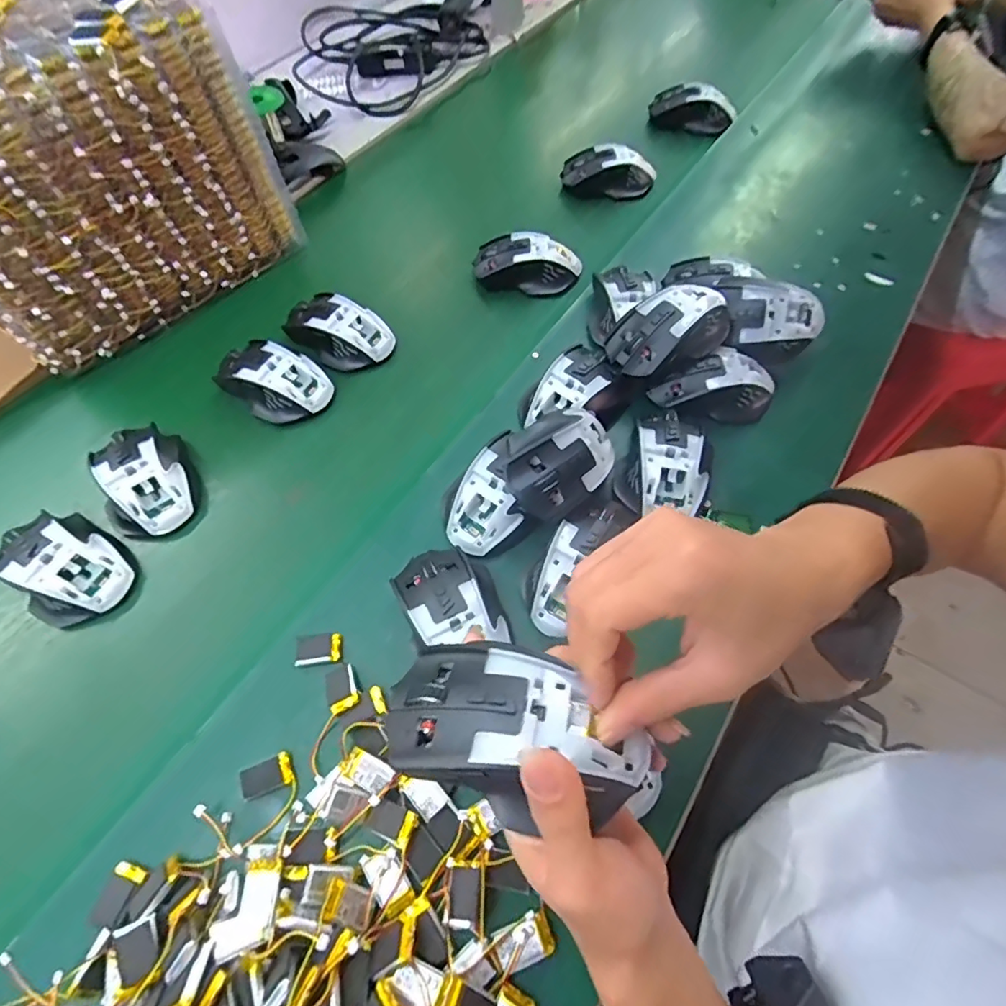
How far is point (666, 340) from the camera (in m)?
0.46
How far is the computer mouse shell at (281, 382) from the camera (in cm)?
52.1
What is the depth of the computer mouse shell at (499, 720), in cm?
23.4
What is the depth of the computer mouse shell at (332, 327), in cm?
55.4
